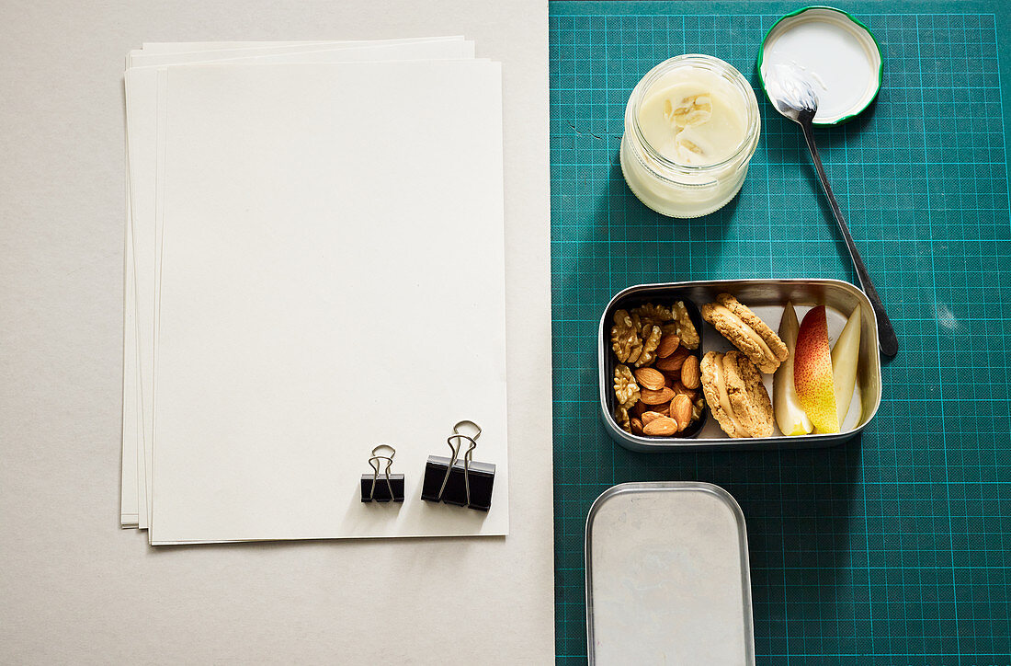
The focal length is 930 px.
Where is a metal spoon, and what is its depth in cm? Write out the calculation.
Location: (802, 114)
Opposite edges: (785, 76), (893, 355)
Size in the image = √((893 - 785)² + (355 - 76)²) = 299 px
Real size ≈ 18.4 cm
Depth = focal length · real size / size in the image = 930 · 18.4 / 299 = 57.2 cm
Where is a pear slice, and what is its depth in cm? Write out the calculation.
Location: (786, 383)
Opposite edges: (787, 304), (790, 435)
Size in the image = √((790 - 787)² + (435 - 304)²) = 131 px
Real size ≈ 7.6 cm
Depth = focal length · real size / size in the image = 930 · 7.6 / 131 = 54.0 cm
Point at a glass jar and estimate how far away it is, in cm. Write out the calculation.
Location: (680, 177)
Opposite edges: (666, 214), (717, 59)
Size in the image = √((717 - 666)² + (214 - 59)²) = 163 px
Real size ≈ 9.4 cm
Depth = focal length · real size / size in the image = 930 · 9.4 / 163 = 53.6 cm
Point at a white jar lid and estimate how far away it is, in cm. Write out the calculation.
Location: (826, 60)
Opposite edges: (777, 21), (875, 97)
Size in the image = √((875 - 777)² + (97 - 21)²) = 124 px
Real size ≈ 7.8 cm
Depth = focal length · real size / size in the image = 930 · 7.8 / 124 = 58.5 cm
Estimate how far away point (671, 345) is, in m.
0.54
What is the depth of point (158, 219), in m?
0.57
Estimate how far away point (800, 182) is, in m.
0.58
